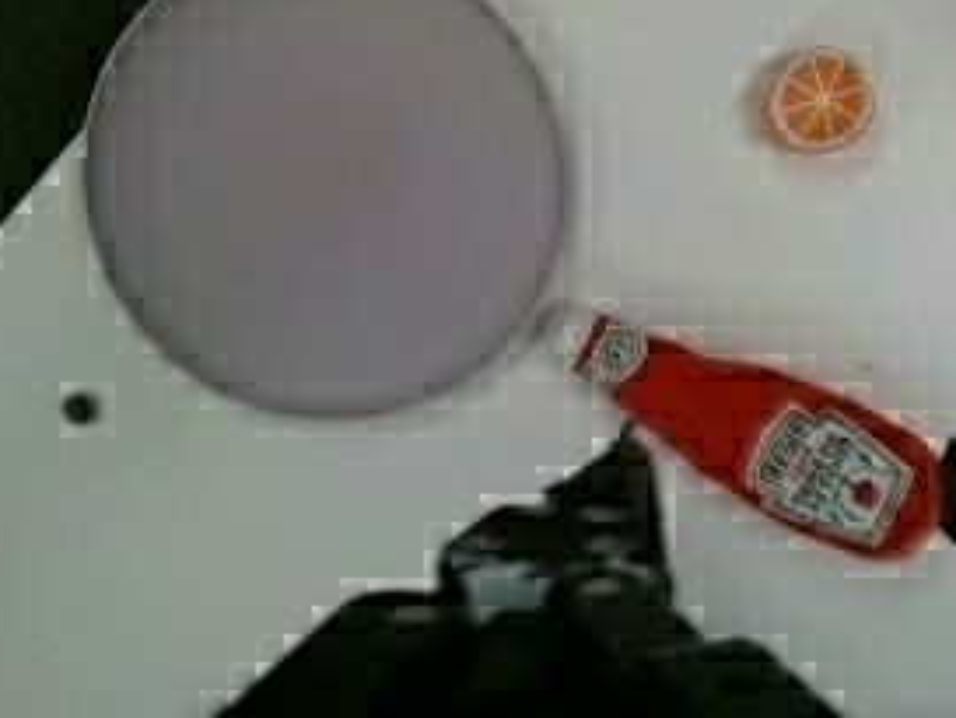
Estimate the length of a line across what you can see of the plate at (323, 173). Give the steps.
Real size ≈ 24.3 cm
Edges: (85, 175), (565, 175)
Size in pixels = 565 − 85 = 480 px
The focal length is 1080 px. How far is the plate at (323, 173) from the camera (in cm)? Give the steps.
Depth = focal length × real size ÷ size in pixels = 1080 × 24.3 ÷ 480 = 54.7 cm
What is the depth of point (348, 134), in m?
0.555
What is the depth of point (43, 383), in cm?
56.7
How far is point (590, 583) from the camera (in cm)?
10.9
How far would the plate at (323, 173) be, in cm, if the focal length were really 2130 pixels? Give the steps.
Depth = focal length × real size ÷ size in pixels = 2130 × 24.3 ÷ 480 = 107.8 cm
